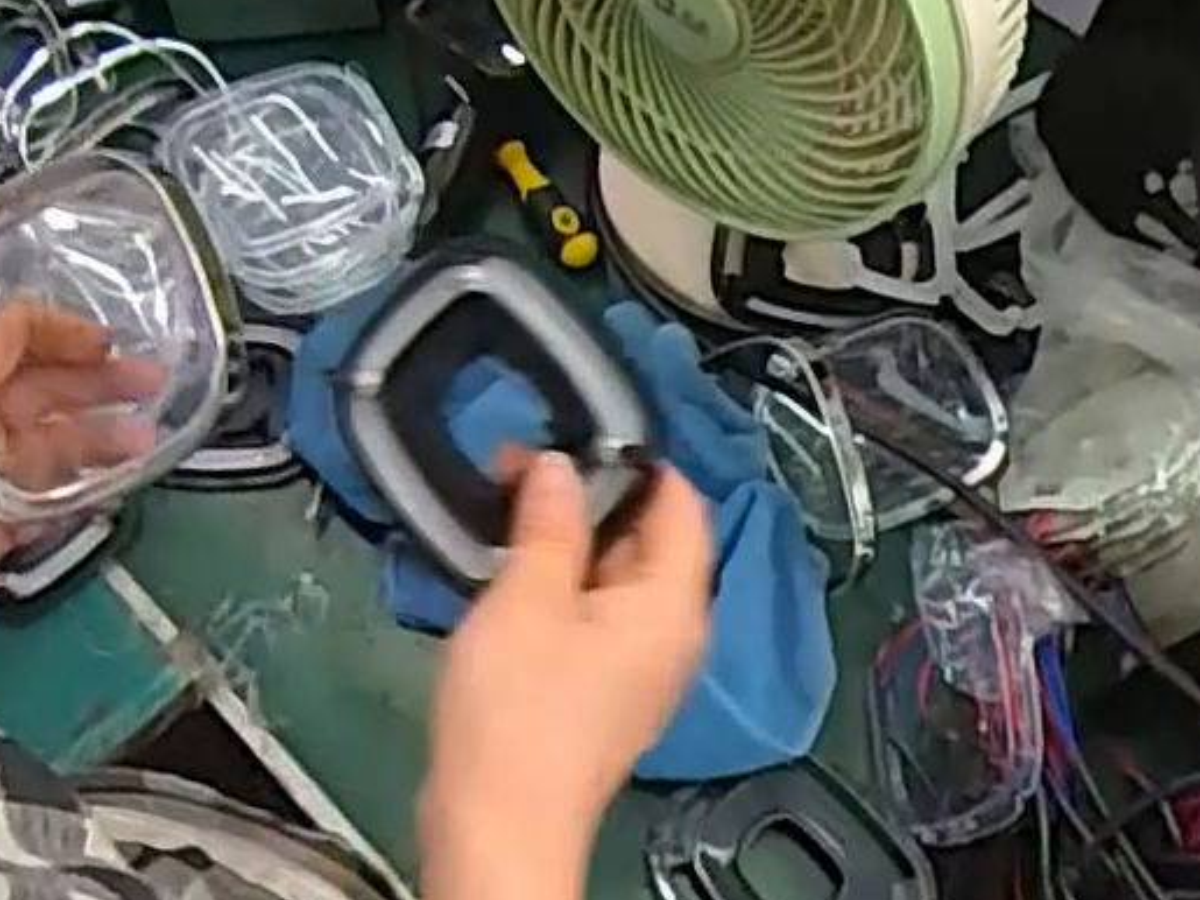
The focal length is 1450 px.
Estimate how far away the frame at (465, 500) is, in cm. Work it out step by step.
Endpoints: (408, 271), (611, 534)
Physical size ≈ 10.7 cm
Size in the image = √((611 − 408)² + (534 − 271)²) = 332 px
Distance from the camera = focal length × physical size / size in the image = 1450 × 10.7 / 332 = 46.7 cm
